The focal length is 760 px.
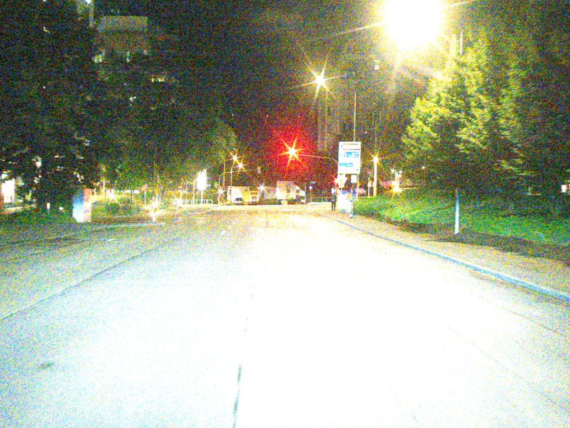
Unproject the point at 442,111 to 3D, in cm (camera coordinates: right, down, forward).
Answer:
(577, -358, 2769)

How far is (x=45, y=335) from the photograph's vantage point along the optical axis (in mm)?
8230

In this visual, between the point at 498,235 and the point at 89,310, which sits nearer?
the point at 89,310

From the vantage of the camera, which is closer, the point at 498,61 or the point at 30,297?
the point at 30,297

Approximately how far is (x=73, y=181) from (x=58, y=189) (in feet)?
6.69

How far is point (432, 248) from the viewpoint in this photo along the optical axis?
2251 cm

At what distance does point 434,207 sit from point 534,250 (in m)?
18.9

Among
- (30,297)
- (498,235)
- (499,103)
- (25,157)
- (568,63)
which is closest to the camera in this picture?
(30,297)

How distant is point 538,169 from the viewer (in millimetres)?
21474

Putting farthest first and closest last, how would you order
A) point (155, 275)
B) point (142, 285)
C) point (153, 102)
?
1. point (153, 102)
2. point (155, 275)
3. point (142, 285)

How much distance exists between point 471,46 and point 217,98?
36040 mm

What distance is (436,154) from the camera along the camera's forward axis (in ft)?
105

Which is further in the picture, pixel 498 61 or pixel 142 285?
pixel 498 61

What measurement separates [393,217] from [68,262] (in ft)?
96.7

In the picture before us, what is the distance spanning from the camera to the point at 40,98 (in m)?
23.1

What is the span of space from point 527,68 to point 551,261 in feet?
15.4

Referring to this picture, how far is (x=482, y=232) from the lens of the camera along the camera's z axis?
27.9 metres

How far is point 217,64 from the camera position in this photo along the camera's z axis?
61.9m

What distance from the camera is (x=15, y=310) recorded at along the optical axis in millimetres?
9813

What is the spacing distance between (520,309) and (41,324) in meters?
6.55

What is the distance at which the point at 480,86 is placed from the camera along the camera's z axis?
82.1 ft

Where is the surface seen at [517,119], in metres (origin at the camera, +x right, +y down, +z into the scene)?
(5.97, -2.31, 19.42)

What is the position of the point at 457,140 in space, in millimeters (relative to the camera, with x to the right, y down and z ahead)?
(6378, -2598, 27989)
